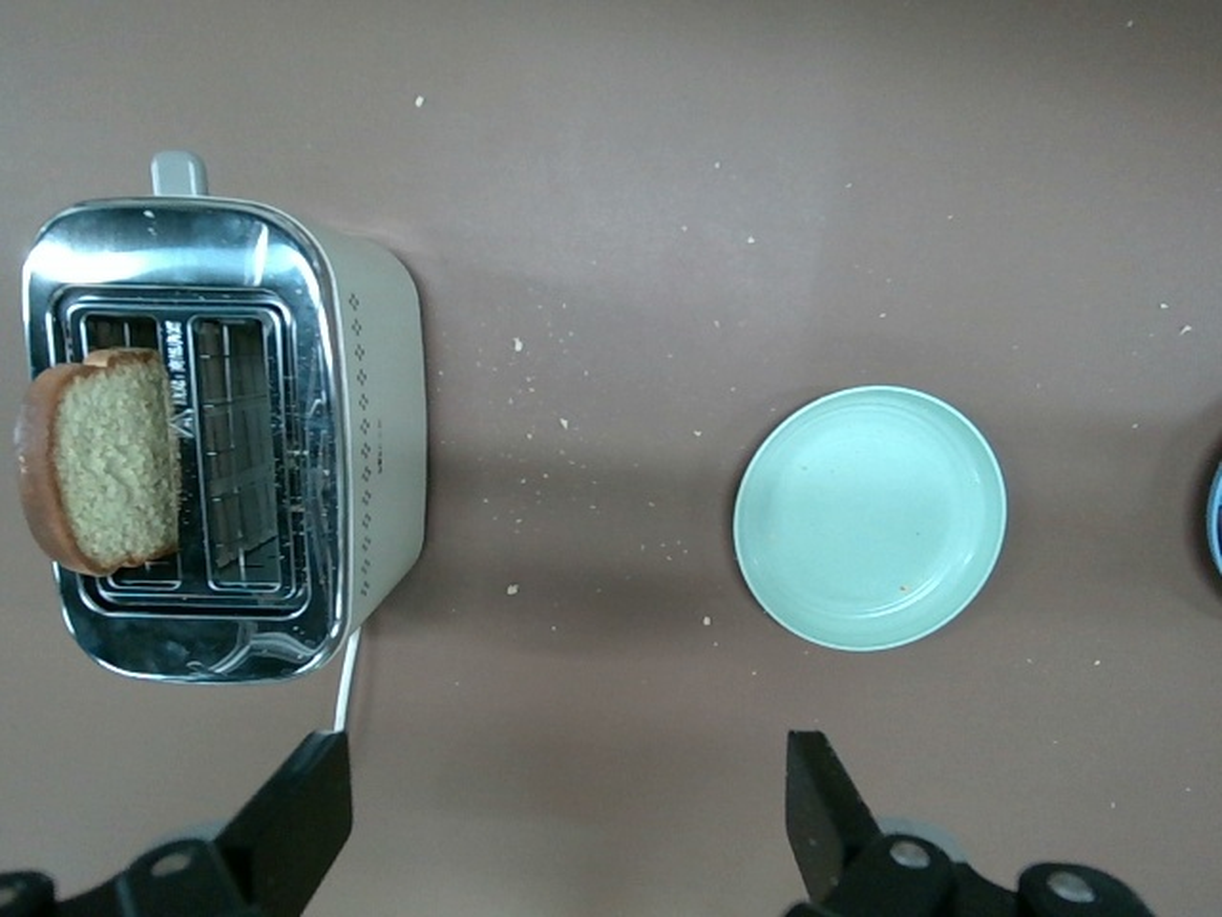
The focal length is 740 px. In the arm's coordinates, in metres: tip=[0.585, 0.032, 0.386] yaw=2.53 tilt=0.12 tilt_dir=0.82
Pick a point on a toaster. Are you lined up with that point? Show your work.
Toaster: at (375, 478)
Going straight down, the gripper lands at: (611, 443)
Gap right in the image ≈ -0.130 m
Gap up in the image ≈ 0.006 m, ignoring height (the point only appears below the landing spot because of the viewpoint)
Image right, in the arm's axes = (cos(yaw), sin(yaw)) = (cos(2.53), sin(2.53)) = (-0.819, 0.574)
Image up, in the arm's axes = (-sin(yaw), cos(yaw)) = (-0.574, -0.819)
Move = gap right × image right + gap up × image up = -0.130 × (-0.819, 0.574) + 0.006 × (-0.574, -0.819) = (0.103, -0.080) m
Goal = tip + move = (0.585, 0.032) + (0.103, -0.080) = (0.688, -0.048) m
Distance to move = √(0.103² + (-0.080)²) = 0.130 m
Lined up (within 0.02 m)? 0.130 ≥ 0.02, so no
